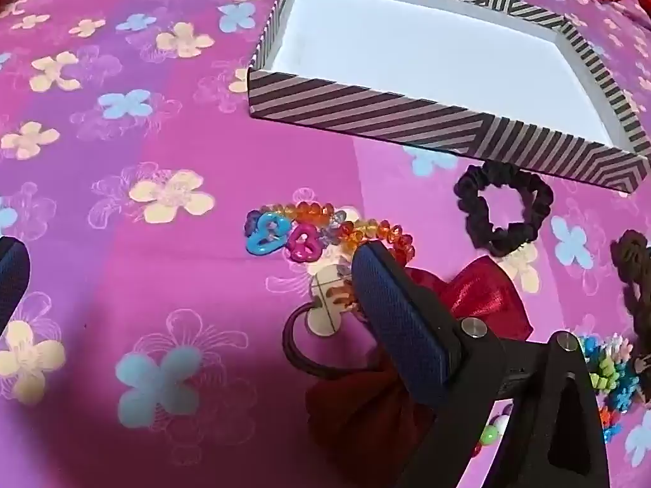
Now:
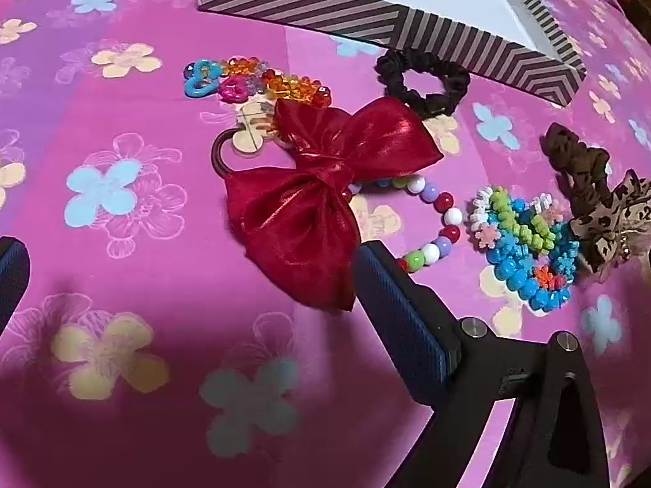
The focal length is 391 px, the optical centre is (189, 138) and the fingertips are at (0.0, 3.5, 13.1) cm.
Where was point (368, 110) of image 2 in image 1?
[461, 282]
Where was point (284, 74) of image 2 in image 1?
[361, 219]
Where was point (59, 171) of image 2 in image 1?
[105, 357]
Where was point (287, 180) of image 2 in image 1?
[375, 390]
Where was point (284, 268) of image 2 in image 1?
[364, 468]
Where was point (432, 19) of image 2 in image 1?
[517, 127]
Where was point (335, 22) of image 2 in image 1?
[411, 133]
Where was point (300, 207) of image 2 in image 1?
[386, 413]
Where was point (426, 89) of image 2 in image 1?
[508, 216]
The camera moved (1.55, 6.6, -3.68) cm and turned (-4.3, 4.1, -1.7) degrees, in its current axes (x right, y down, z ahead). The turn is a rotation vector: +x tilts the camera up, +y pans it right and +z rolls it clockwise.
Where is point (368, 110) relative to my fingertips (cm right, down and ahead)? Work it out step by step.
Match in image 1: (461, 282)
Lens distortion: too large to triangulate
Depth by eye ≈ 17.3 cm
Right of the camera ≈ 8.6 cm
Down from the camera ≈ -1.4 cm
Offset = (right, down, depth) - fingertips = (8.6, -1.4, 17.3) - (0.0, 3.5, 13.1) = (8.6, -4.9, 4.2) cm
Would the fingertips close on that exact spot? no
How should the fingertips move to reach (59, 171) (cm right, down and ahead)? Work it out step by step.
Match in image 1: (105, 357)
Lens distortion: too large to triangulate
Depth by eye ≈ 18.8 cm
Right of the camera ≈ -6.5 cm
Down from the camera ≈ 1.7 cm
Offset = (right, down, depth) - fingertips = (-6.5, 1.7, 18.8) - (0.0, 3.5, 13.1) = (-6.5, -1.8, 5.7) cm
Would the fingertips close on that exact spot? no
